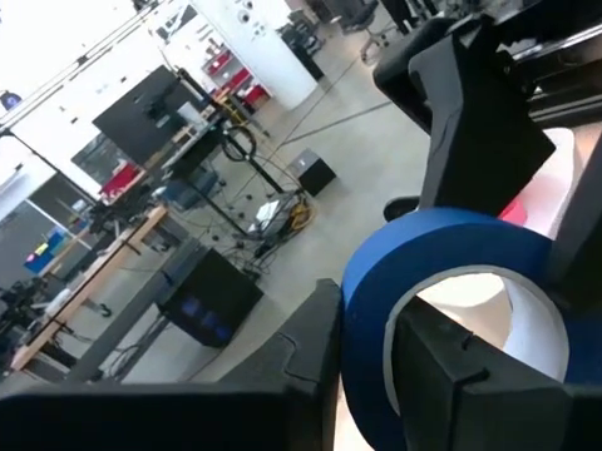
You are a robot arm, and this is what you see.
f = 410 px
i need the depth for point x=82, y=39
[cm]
about 416.7 cm
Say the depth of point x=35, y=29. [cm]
about 401.2 cm
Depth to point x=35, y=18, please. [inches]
about 157.8 in
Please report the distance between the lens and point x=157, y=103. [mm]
about 3373 mm
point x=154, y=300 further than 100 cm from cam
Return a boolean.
true
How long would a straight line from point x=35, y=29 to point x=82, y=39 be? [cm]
about 38.1 cm
